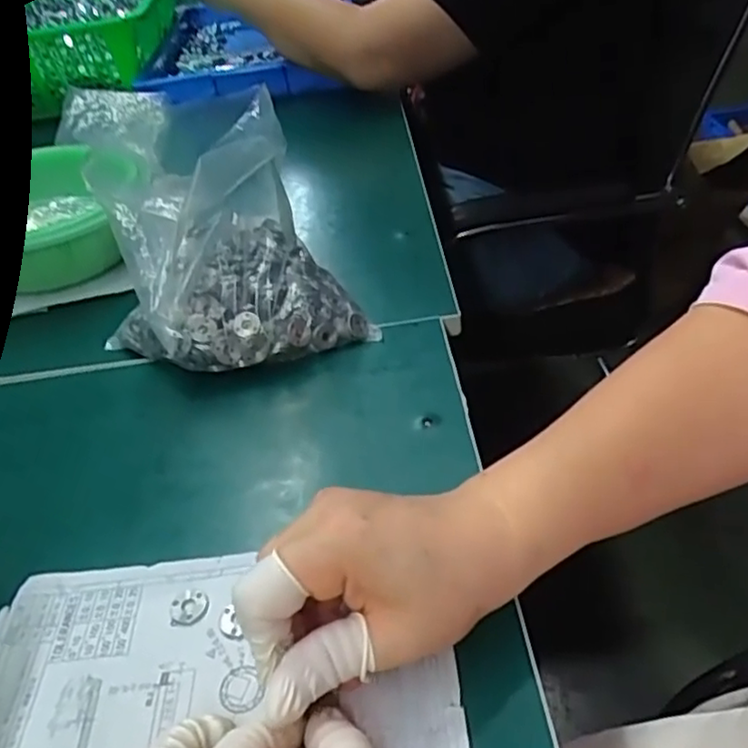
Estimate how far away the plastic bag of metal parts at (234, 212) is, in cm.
44.6
